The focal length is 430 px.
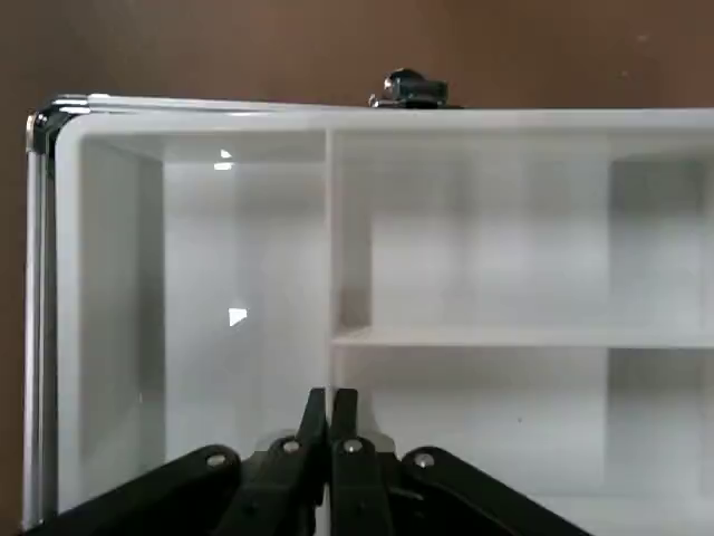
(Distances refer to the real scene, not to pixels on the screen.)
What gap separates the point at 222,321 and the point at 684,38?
1.093ft

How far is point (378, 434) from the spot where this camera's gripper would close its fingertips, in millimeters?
23

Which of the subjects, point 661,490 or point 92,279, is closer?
point 92,279

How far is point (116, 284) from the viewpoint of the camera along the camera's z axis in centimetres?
15.6

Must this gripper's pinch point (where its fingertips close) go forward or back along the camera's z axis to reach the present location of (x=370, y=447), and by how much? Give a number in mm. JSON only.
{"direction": "back", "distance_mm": 48}

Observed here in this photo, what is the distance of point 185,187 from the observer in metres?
0.166

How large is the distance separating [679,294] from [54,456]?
227 millimetres

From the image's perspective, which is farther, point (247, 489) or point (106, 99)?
point (106, 99)

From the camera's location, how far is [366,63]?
0.855ft

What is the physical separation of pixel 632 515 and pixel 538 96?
0.230 meters

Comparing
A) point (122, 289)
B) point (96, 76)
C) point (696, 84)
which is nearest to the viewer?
point (122, 289)

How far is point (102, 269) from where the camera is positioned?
15.0cm

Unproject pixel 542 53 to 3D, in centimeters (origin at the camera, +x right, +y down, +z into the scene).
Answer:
(11.6, -13.9, 27.0)

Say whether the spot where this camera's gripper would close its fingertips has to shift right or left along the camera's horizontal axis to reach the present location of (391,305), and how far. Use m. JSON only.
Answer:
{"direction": "right", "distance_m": 0.021}

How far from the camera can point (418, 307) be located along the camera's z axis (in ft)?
0.543

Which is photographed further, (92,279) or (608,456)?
(608,456)

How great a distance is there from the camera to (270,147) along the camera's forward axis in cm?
15.2

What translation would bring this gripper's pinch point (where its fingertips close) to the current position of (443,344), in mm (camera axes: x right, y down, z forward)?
(40, -25, 5)

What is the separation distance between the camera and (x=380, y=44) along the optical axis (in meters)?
0.262

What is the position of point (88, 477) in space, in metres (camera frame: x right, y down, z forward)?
(-0.090, 0.068, 0.143)

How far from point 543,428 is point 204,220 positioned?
0.505ft

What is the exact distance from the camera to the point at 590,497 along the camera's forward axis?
0.552ft

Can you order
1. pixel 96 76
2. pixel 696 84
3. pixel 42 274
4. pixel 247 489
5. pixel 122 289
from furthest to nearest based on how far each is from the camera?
pixel 696 84 → pixel 96 76 → pixel 122 289 → pixel 42 274 → pixel 247 489

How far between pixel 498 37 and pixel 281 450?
0.272 meters

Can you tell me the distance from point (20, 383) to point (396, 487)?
25.5cm

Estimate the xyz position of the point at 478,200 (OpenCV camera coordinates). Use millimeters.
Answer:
(45, -28, 164)

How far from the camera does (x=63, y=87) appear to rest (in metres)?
0.246
